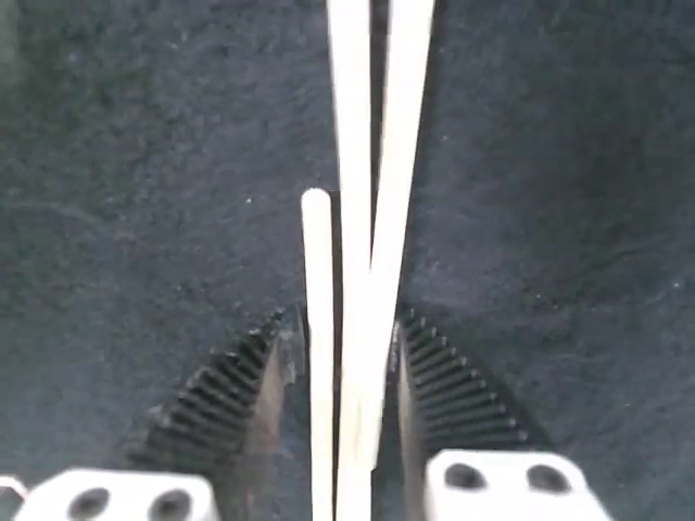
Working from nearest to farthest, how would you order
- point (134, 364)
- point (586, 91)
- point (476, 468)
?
1. point (476, 468)
2. point (586, 91)
3. point (134, 364)

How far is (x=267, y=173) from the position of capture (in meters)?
0.103

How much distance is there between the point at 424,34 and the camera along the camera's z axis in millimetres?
90

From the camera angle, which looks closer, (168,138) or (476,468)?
(476,468)

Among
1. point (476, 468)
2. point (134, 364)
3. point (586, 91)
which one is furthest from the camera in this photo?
point (134, 364)

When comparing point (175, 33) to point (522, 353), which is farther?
point (522, 353)

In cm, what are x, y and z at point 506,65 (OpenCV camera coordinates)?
(3.2, -3.6, 9.4)

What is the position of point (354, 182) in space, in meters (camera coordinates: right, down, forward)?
(0.003, -0.014, 0.100)

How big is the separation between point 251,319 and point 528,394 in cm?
7.5

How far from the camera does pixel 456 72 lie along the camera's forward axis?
95 mm

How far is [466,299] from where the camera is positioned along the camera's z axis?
0.383 ft

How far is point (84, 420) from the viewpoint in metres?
0.132

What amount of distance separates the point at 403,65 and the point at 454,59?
1.0cm

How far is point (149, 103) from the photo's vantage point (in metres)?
0.097

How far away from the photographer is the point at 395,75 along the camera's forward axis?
0.092 metres

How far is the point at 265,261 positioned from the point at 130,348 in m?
0.042

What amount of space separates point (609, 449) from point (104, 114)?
0.504ft

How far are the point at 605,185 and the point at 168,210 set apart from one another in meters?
0.093

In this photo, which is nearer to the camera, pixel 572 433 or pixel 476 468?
pixel 476 468

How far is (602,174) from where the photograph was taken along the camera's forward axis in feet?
0.341

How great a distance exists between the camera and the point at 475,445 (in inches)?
3.32

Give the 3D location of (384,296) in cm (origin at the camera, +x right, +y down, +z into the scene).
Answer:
(1.0, 1.0, 11.1)

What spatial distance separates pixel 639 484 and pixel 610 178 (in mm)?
100
